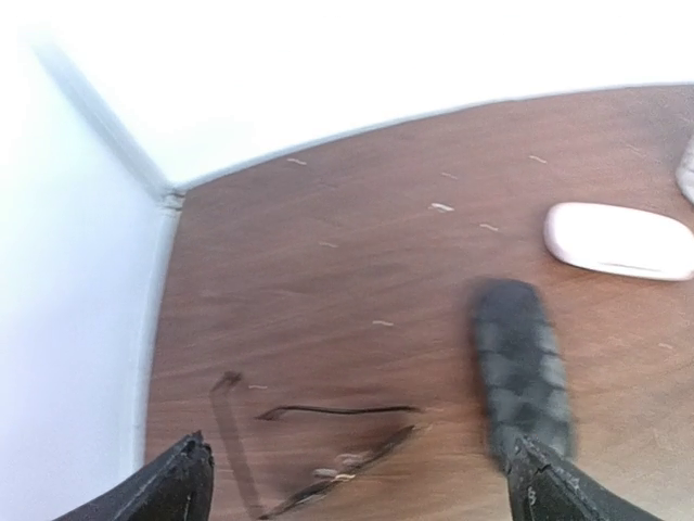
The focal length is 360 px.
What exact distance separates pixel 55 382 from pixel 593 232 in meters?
0.54

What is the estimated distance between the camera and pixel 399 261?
35.4 centimetres

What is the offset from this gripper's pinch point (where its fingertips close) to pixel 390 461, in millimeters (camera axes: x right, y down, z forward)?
(26, 96, 167)

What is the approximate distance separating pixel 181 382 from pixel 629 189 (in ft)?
1.76

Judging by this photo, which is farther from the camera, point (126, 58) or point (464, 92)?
point (464, 92)

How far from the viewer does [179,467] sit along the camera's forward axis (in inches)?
2.93

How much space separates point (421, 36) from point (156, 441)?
57.0 centimetres

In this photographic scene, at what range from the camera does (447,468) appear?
0.25 meters

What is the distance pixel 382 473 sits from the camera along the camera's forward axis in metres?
0.26

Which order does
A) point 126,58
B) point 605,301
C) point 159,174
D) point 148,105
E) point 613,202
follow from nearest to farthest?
point 605,301
point 613,202
point 126,58
point 148,105
point 159,174

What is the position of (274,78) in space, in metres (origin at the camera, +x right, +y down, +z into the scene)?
(-0.109, -0.258, 0.435)

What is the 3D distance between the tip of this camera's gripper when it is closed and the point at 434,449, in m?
0.19

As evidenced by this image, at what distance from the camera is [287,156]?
48.6 centimetres

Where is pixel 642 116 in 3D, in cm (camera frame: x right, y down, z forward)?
(41.2, -22.3, 38.1)

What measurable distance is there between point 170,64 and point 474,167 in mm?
411

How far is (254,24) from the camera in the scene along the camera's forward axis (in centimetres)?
36.7

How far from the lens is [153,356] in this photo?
36.5cm

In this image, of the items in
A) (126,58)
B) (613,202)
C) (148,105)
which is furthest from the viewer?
(148,105)

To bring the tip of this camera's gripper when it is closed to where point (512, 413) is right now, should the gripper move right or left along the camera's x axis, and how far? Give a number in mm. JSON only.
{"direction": "right", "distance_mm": 107}

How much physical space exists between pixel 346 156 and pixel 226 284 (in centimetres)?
21.9

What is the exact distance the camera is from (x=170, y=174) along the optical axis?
537 mm

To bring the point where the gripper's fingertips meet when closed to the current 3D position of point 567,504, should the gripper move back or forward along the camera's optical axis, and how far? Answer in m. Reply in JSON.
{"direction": "back", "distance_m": 0.034}

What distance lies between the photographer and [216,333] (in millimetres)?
361

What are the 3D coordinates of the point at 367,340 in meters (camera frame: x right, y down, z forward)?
(0.010, 0.061, 0.320)

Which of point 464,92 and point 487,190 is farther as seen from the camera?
point 464,92

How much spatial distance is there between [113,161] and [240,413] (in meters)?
0.42
